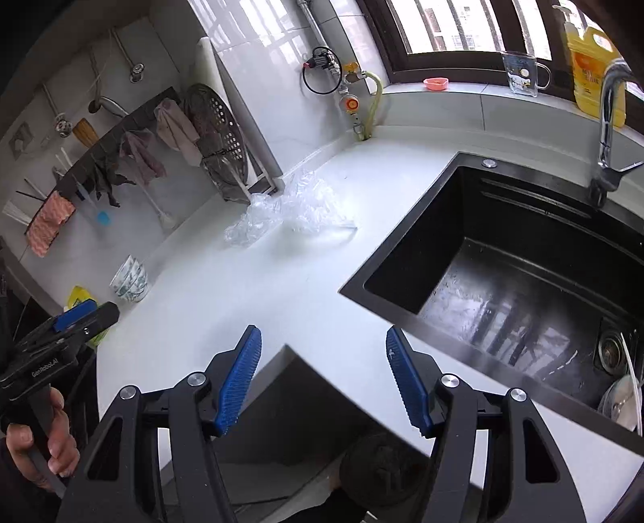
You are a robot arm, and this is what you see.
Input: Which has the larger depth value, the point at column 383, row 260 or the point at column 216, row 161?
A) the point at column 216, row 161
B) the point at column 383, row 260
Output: A
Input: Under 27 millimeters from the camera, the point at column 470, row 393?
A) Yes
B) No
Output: B
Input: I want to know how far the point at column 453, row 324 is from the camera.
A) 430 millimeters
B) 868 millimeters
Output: A
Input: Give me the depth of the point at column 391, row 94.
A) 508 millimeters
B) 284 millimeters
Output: A
